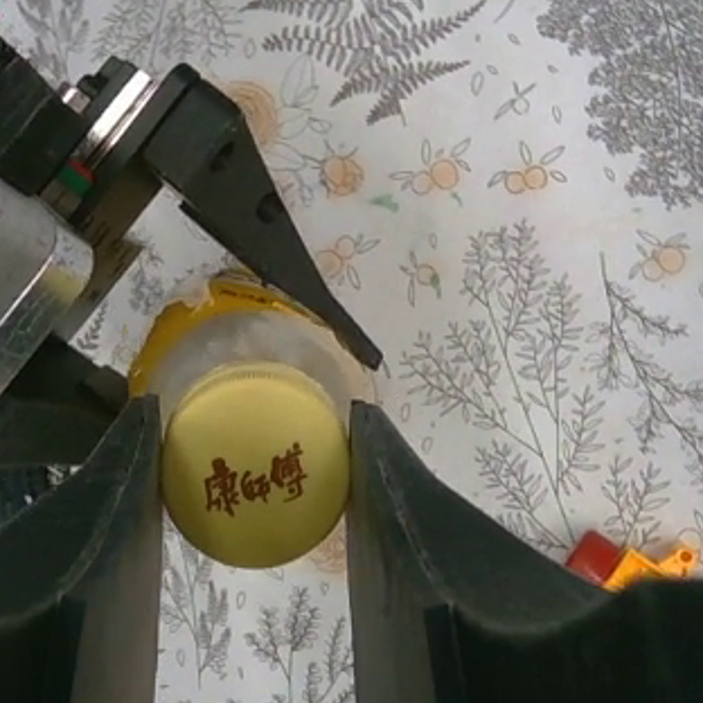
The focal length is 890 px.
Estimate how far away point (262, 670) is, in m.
0.363
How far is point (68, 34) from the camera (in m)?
0.440
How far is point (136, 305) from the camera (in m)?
0.405
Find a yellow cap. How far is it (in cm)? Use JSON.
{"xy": [255, 442], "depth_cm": 13.0}
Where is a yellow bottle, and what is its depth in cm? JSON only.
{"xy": [255, 386], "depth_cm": 13.0}
